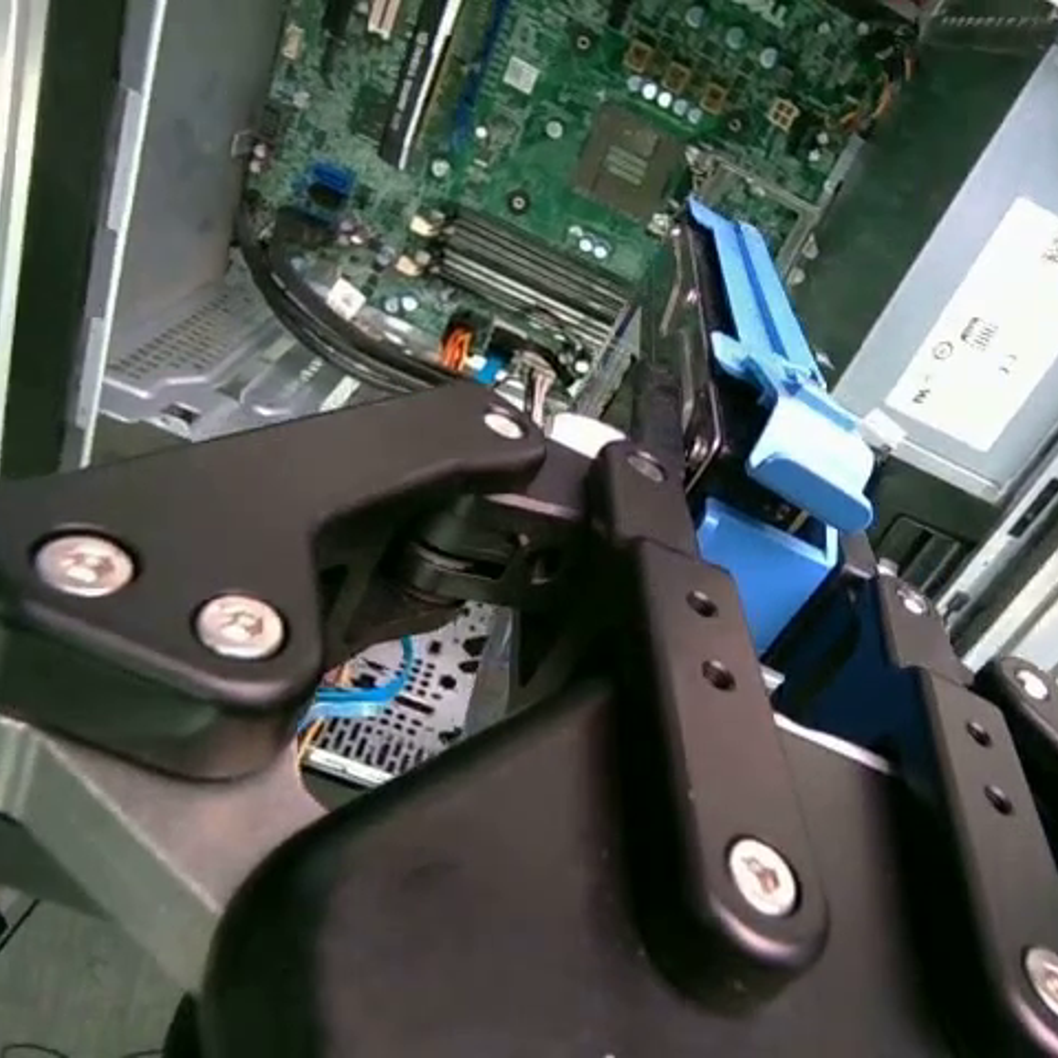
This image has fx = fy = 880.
Prompt: If you crop this photo from the top edge downward, is the processor chip at x=629, y=164 the last of the two to be cut away, compared with the blue bracket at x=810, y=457?
A) no
B) yes
Response: A

Prompt: Using pixel coordinates with the origin at the top-left corner, does the blue bracket have a larger x value than the processor chip at x=629, y=164?
A) yes
B) no
Response: A

Prompt: In a left-right mirrored copy of this photo, which side shows the blue bracket, right or left?
A) right
B) left
Response: B

Prompt: At a constant speed, which of the blue bracket or the processor chip at x=629, y=164 would the camera reach later if heading straight for it?
A) the blue bracket
B) the processor chip
Response: B

Prompt: First claim: the processor chip at x=629, y=164 is not nearer the camera than the blue bracket. Second claim: the blue bracket is not nearer the camera than the processor chip at x=629, y=164. Which is accurate, the second claim or the first claim?
A) the second claim
B) the first claim
Response: B

